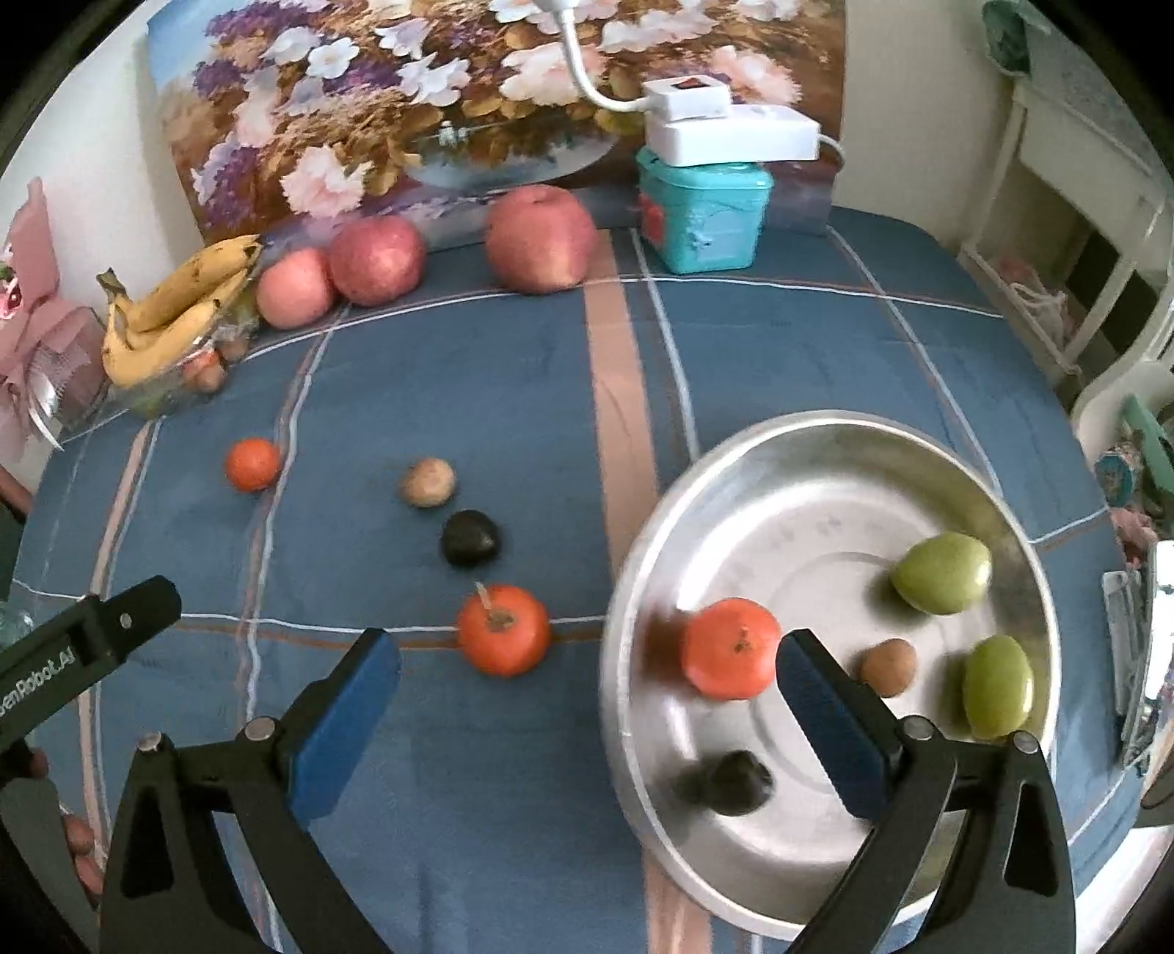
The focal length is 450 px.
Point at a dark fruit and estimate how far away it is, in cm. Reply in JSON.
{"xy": [472, 538], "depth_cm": 18.5}
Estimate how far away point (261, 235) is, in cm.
27.0
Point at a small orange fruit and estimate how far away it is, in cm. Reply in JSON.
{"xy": [252, 464], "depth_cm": 20.3}
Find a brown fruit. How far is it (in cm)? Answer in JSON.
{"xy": [428, 483], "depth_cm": 19.7}
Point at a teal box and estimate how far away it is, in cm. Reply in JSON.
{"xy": [701, 210], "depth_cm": 23.4}
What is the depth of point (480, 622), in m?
0.155
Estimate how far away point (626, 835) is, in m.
0.139
